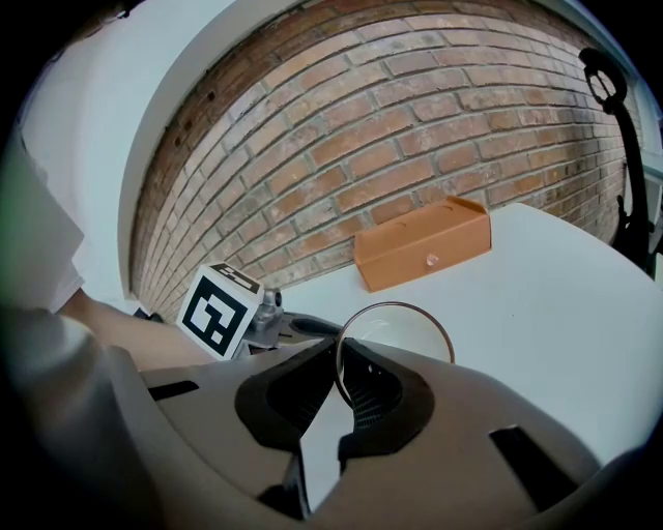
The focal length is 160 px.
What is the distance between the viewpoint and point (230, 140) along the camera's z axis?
0.294m

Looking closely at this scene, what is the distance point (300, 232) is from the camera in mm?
405

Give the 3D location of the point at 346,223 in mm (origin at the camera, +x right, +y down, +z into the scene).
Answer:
(20, -100, 377)

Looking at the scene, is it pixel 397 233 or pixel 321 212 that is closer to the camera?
pixel 397 233

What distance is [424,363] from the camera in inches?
2.66

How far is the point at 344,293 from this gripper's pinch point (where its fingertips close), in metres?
0.235

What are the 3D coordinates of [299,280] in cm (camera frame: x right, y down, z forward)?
(-12.3, 5.2, 48.8)

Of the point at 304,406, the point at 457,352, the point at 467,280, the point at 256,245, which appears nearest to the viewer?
the point at 304,406

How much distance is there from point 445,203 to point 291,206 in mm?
363

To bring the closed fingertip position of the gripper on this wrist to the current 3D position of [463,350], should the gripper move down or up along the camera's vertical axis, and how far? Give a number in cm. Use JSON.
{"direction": "down", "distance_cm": 4.4}

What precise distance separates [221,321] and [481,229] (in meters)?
0.357

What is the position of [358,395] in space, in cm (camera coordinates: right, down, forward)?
(1.3, 8.5, 8.2)

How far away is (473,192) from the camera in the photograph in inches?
11.32

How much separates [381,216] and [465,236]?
19.1 cm

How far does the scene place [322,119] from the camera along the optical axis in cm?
26.3

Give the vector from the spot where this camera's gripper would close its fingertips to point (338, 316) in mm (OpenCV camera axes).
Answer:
(6, 47, 182)

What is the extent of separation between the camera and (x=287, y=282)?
1.639 ft

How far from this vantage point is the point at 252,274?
50.8 centimetres

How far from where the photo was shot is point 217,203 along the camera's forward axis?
38.7 centimetres

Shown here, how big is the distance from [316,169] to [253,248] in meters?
0.304

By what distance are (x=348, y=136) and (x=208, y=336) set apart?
397 millimetres

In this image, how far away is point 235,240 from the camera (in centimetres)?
44.5

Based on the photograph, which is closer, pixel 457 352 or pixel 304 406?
pixel 304 406

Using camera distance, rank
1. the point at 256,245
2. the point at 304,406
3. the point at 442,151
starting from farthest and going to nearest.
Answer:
the point at 256,245 → the point at 442,151 → the point at 304,406

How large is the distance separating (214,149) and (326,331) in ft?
1.743

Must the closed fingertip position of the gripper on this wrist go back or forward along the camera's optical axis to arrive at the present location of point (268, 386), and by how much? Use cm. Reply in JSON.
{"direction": "back", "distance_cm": 5.7}
